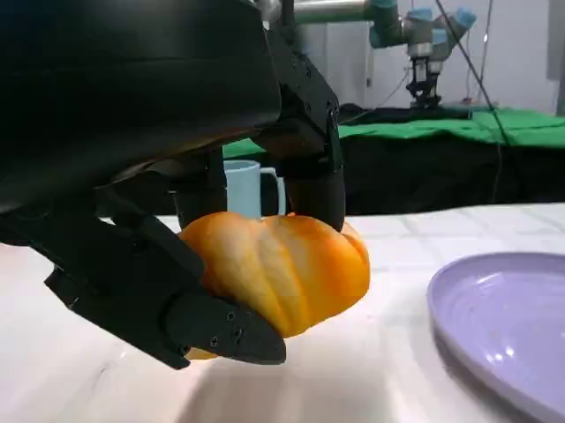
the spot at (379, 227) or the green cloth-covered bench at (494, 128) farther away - The green cloth-covered bench at (494, 128)
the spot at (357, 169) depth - 769 millimeters
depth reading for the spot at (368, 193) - 778 millimeters
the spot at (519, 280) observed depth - 281 millimeters
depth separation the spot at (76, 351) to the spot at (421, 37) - 841 millimeters
